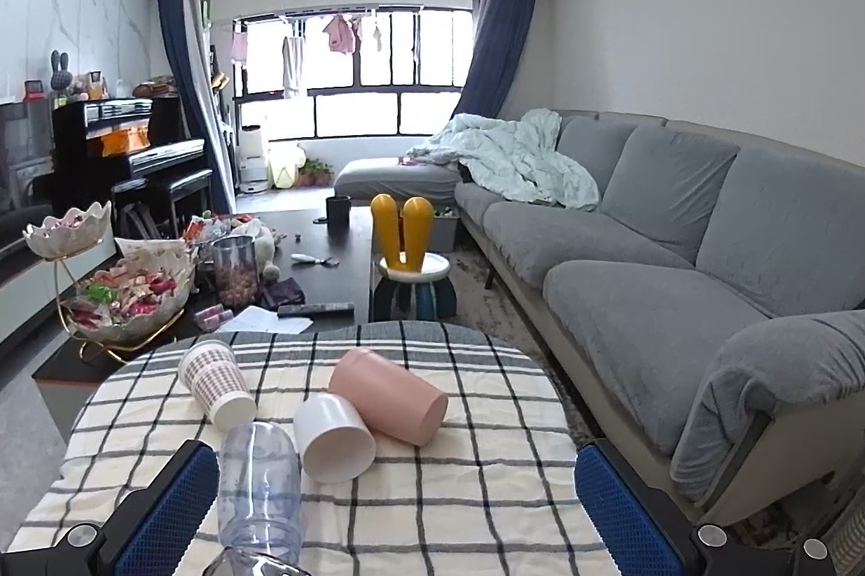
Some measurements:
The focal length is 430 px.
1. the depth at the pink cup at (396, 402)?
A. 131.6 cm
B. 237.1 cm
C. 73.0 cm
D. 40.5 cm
D. 40.5 cm
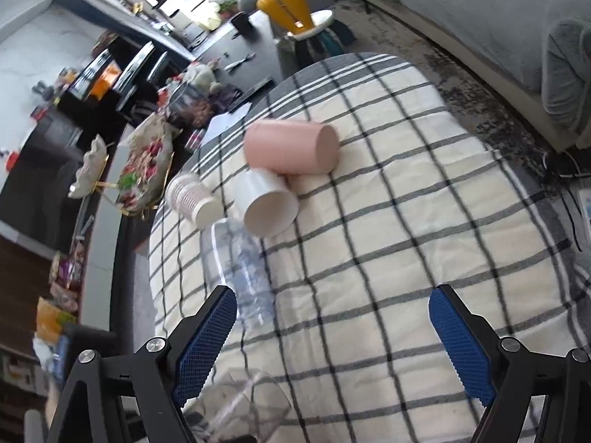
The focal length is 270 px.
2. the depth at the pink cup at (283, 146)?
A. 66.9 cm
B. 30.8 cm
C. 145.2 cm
B. 30.8 cm
